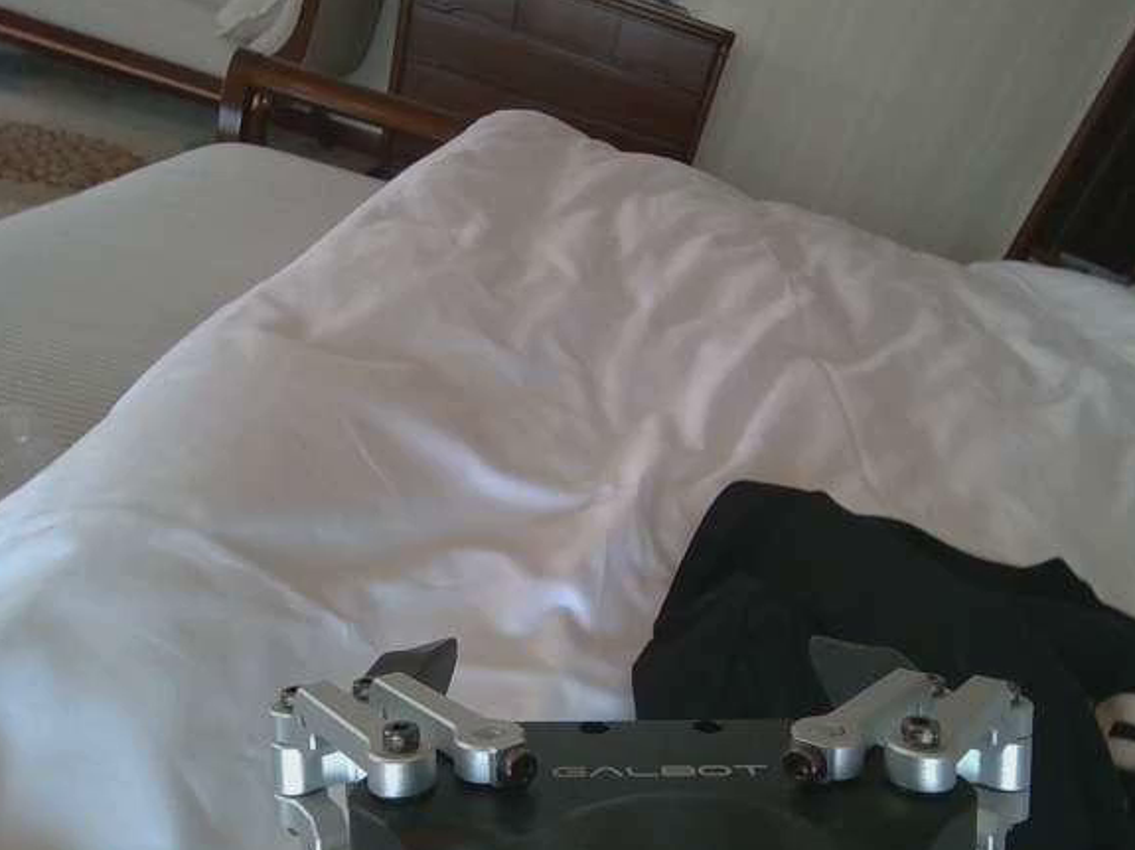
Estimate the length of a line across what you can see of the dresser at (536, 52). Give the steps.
Real span ≈ 111.5 cm
Opposite edges: (400, 24), (715, 89)
Span in pixels = √((715 − 400)² + (89 − 24)²) = 322 px
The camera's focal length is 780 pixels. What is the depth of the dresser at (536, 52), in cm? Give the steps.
Distance = focal length × real span ÷ span in pixels = 780 × 111.5 ÷ 322 = 270.1 cm
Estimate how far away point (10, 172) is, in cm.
211.6
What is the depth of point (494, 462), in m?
0.45
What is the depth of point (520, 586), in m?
0.37
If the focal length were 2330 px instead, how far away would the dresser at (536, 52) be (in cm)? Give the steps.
Distance = focal length × real span ÷ span in pixels = 2330 × 111.5 ÷ 322 = 806.8 cm
